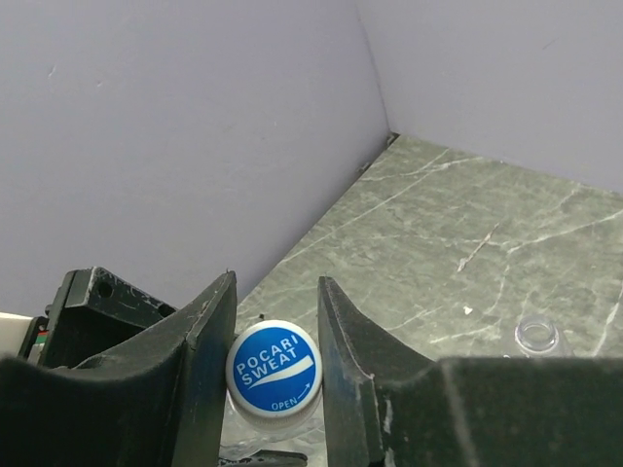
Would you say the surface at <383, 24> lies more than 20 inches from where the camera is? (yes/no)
Yes.
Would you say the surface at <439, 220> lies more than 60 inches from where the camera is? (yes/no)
No.
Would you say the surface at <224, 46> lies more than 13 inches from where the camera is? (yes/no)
Yes.
